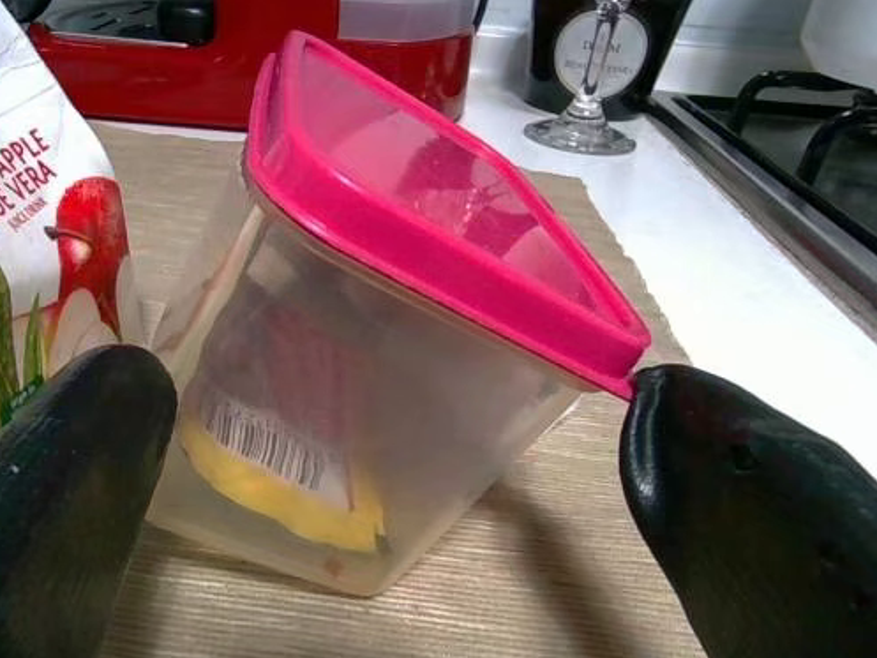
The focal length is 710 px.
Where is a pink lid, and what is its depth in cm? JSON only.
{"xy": [438, 247], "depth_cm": 8.3}
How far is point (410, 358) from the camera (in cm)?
9.4
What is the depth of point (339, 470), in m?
0.11
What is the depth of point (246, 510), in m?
0.11
